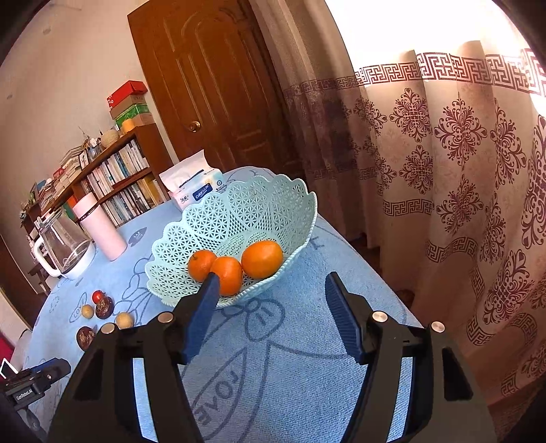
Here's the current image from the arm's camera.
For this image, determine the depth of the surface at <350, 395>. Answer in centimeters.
It's roughly 9.6 cm from the lens.
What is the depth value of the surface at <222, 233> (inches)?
Its depth is about 12.1 in.
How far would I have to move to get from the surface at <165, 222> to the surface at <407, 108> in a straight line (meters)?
Looks like 0.663 m.
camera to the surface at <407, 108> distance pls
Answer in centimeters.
The depth is 39.3 cm.
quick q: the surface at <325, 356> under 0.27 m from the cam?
Yep.
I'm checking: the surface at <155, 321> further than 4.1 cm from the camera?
Yep.
